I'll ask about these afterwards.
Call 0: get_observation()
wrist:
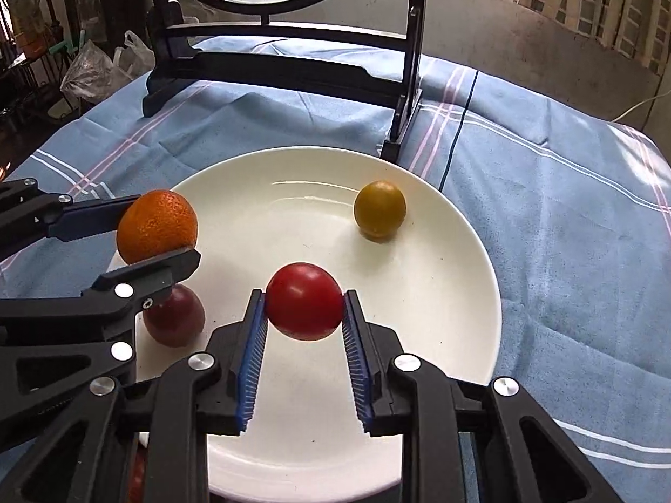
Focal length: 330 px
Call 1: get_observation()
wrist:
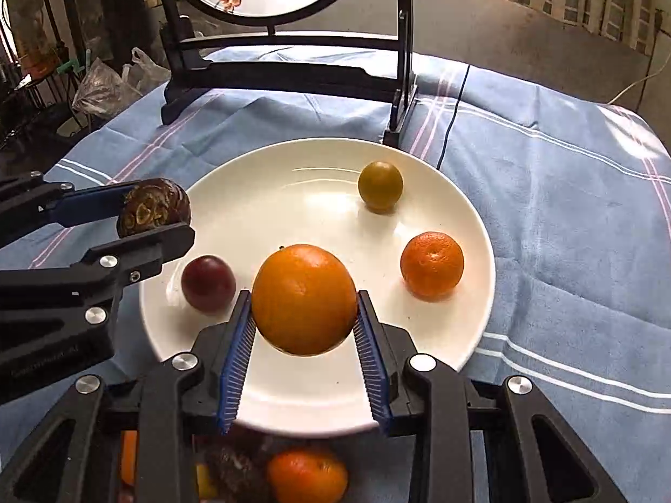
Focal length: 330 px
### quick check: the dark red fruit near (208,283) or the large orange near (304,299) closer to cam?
the large orange

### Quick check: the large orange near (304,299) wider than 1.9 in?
nope

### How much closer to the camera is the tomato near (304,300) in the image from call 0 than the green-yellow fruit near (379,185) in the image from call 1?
6.0 in

